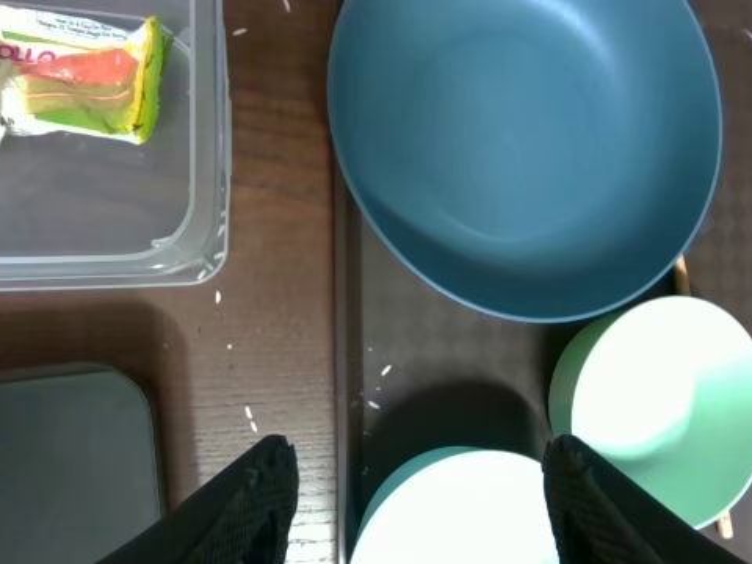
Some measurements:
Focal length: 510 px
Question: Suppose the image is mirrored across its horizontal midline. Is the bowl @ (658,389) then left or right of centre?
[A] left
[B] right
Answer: [B]

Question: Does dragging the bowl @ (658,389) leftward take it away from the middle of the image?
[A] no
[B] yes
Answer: [A]

